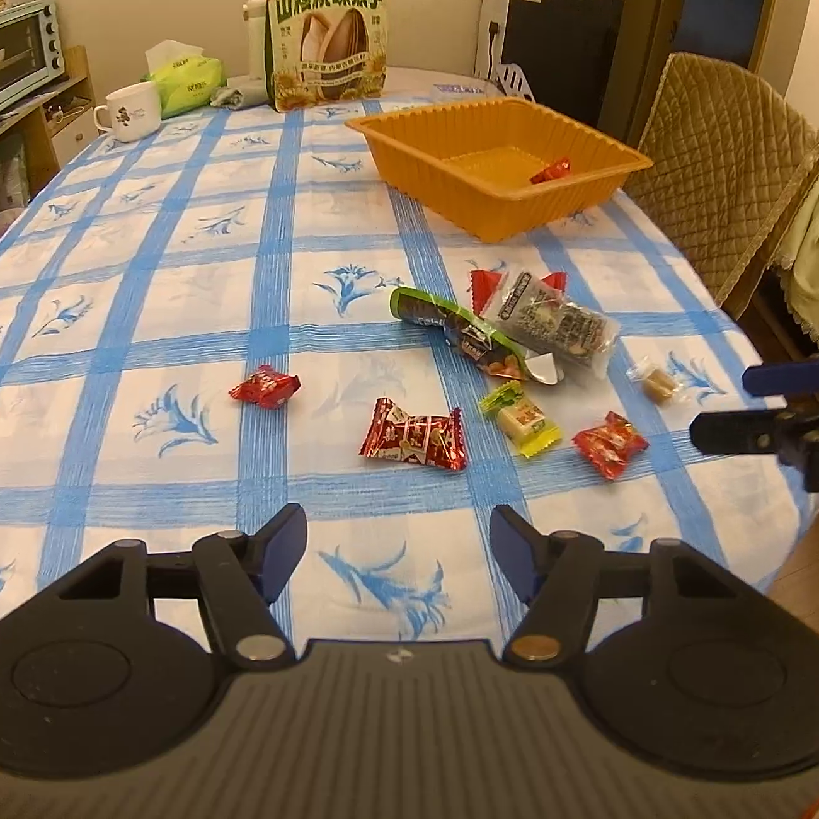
(1) Packing a shelf left to right in the order shown in the photo, does the yellow-green wrapped sweet at (520,418) go in before or after the small red candy at (263,387)?
Solution: after
(2) If things can only be pushed rightward in the camera's view, which of the small red candy at (263,387) or the red-and-white printed candy packet at (414,435) should be pushed to widen the gap between them?
Solution: the red-and-white printed candy packet
